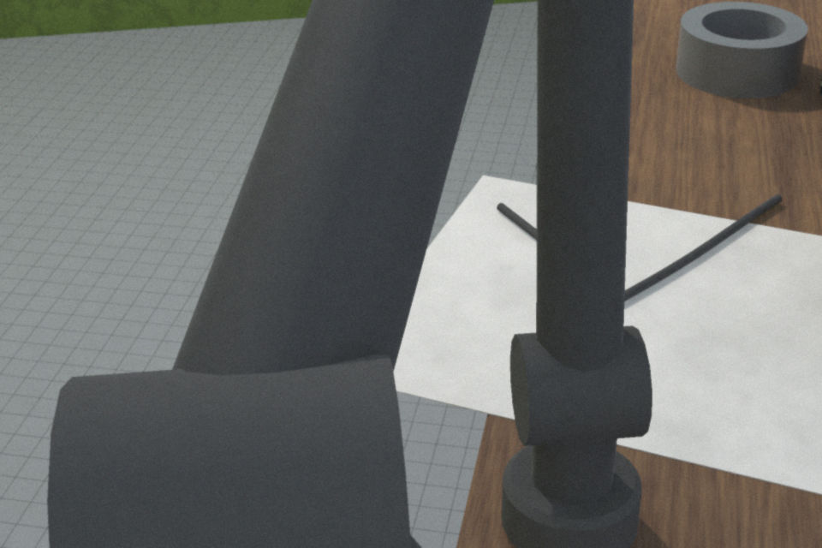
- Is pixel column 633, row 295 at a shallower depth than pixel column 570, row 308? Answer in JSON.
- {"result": false}
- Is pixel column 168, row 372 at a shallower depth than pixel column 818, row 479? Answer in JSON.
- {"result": true}
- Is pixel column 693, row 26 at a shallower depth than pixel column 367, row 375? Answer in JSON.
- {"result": false}
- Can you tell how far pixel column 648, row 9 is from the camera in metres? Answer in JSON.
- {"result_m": 1.352}
